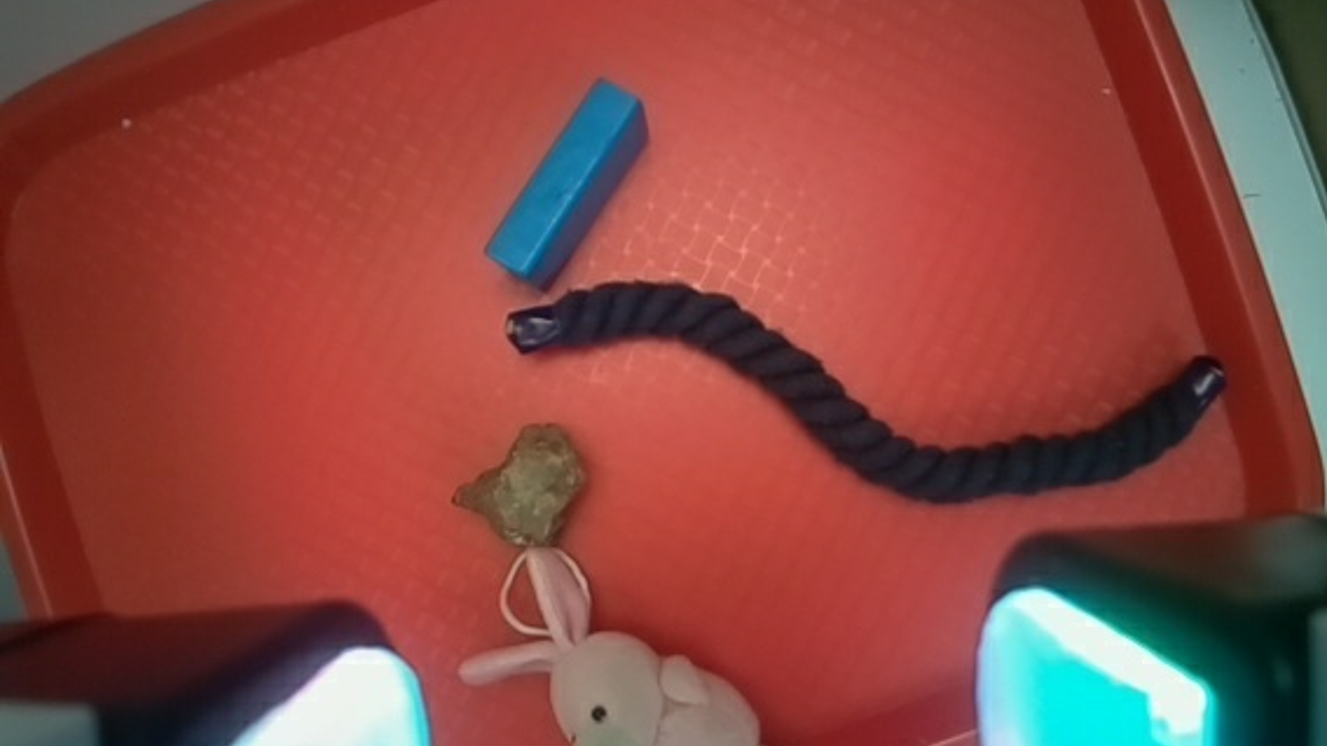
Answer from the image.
[INFO] spatial distance the small blue block seen at (x=567, y=185) to the tray seen at (x=284, y=15): 12 centimeters
[INFO] the small blue block seen at (x=567, y=185) est. width: 2 centimeters
[INFO] the small blue block seen at (x=567, y=185) end-to-end length: 6 centimeters
[INFO] camera-to-pink bunny seen at (x=644, y=723) distance: 22 centimeters
[INFO] camera-to-tray seen at (x=284, y=15) distance: 24 centimeters
